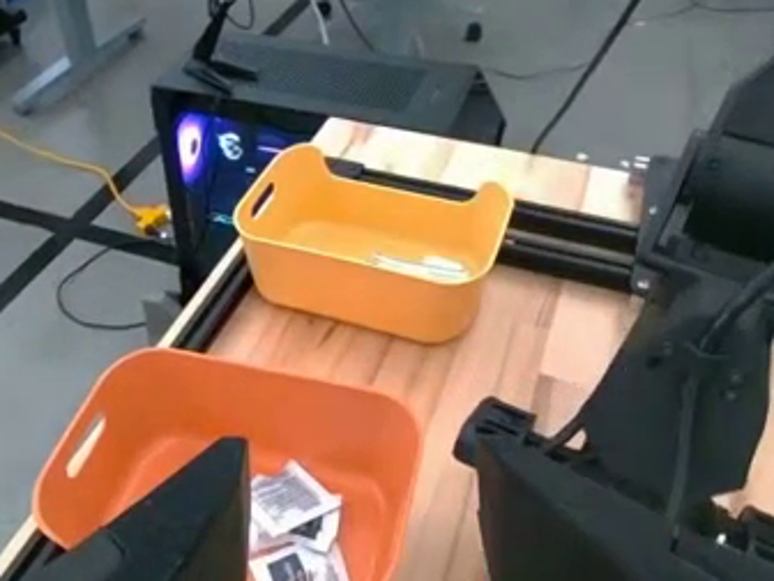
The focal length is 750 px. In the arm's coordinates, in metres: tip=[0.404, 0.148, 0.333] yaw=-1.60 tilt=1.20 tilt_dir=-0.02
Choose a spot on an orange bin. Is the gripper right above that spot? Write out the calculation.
Orange bin: at (111, 443)
Spot straight below the gripper: below the image
Gap right in the image ≈ -0.141 m
Gap up in the image ≈ 0.249 m
Image right, in the arm's axes = (cos(yaw), sin(yaw)) = (cos(-1.60), sin(-1.60)) = (-0.029, -1.000)
Image up, in the arm's axes = (-sin(yaw), cos(yaw)) = (1.000, -0.029)
Move = gap right × image right + gap up × image up = -0.141 × (-0.029, -1.000) + 0.249 × (1.000, -0.029) = (0.253, 0.134) m
Target = tip + move = (0.404, 0.148) + (0.253, 0.134) = (0.657, 0.282) m
Distance to move = √(0.253² + 0.134²) = 0.286 m
Lined up (within 0.02 m)? 0.286 ≥ 0.02, so no
